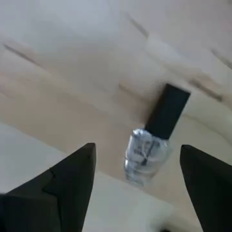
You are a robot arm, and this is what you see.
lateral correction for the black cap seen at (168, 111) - Right 1.9cm
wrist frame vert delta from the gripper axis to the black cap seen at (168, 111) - Up 1.6cm
